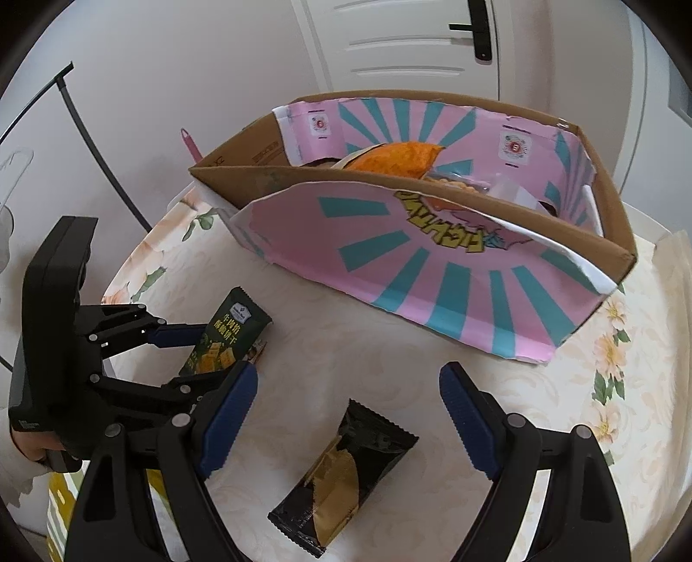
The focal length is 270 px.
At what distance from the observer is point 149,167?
57.3cm

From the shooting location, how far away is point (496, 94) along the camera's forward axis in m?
0.645

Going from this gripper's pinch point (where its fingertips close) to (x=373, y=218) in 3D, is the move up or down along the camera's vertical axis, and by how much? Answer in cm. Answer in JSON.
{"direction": "up", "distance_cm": 7.3}

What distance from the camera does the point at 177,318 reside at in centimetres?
23.0

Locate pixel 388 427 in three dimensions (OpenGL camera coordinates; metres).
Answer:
(0.021, -0.066, -0.120)

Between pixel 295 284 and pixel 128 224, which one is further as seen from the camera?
pixel 128 224

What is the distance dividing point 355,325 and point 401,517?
0.131 metres

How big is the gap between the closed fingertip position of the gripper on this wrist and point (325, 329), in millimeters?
62

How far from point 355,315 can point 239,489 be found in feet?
0.488

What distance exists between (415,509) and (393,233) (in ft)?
0.492

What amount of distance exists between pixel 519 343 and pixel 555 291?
50 millimetres

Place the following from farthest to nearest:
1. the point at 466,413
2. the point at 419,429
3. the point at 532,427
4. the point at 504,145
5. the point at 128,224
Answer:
the point at 128,224 > the point at 504,145 > the point at 419,429 > the point at 466,413 > the point at 532,427

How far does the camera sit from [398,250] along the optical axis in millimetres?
134

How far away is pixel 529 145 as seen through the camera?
16.4cm

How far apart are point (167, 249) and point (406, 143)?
33.9 centimetres

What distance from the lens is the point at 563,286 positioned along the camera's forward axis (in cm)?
8.7

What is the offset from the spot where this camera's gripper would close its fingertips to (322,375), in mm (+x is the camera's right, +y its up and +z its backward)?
(-17, -16, -39)

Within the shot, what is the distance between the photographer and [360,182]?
4.31 inches

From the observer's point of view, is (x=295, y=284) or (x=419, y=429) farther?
(x=295, y=284)

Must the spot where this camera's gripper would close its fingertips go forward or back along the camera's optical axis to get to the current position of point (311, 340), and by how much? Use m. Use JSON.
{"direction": "forward", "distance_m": 0.056}

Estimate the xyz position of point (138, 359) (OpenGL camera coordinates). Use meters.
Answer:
(-0.218, -0.068, -0.210)

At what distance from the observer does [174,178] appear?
66.3 centimetres

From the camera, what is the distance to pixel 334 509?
105 mm

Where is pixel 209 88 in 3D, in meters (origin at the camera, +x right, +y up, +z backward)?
(-0.460, 0.696, -0.601)

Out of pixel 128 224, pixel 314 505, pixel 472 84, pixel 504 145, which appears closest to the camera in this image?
pixel 314 505

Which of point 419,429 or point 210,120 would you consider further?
point 210,120
